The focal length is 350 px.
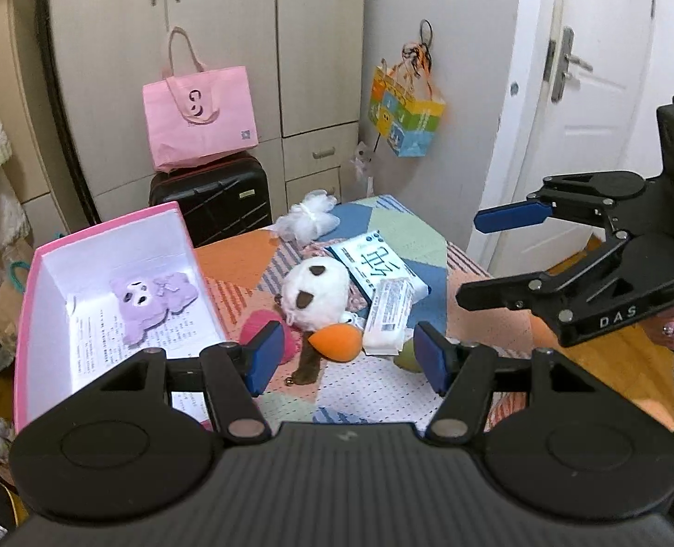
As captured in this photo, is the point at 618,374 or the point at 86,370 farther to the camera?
the point at 618,374

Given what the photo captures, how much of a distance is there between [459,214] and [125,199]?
1.076 metres

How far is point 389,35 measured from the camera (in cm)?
97.3

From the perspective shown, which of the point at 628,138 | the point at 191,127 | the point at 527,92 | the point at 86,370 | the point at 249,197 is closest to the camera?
the point at 86,370

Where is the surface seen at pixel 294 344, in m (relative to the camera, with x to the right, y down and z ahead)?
(-0.044, 0.074, 0.352)

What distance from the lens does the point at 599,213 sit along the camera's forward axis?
0.173 metres

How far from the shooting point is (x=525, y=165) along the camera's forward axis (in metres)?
0.869

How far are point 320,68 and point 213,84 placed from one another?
418 mm

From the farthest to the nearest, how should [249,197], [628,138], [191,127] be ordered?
[628,138] > [249,197] > [191,127]

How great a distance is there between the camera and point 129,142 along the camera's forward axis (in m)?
0.861

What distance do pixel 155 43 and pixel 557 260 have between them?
70.92 inches

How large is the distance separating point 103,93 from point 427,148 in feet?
3.343

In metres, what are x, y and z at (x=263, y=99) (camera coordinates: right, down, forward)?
(-0.249, -0.577, 1.032)

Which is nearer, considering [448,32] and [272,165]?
[448,32]

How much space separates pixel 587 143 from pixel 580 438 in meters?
1.303

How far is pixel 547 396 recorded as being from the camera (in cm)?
6.5

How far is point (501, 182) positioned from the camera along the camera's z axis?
0.890m

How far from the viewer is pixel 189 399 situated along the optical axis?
0.307 meters

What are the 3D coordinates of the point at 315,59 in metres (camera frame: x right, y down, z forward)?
(-0.078, -0.739, 1.031)

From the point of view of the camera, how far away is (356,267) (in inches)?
16.89

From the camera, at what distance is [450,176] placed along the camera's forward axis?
0.986m

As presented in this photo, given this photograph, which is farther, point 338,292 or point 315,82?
point 315,82
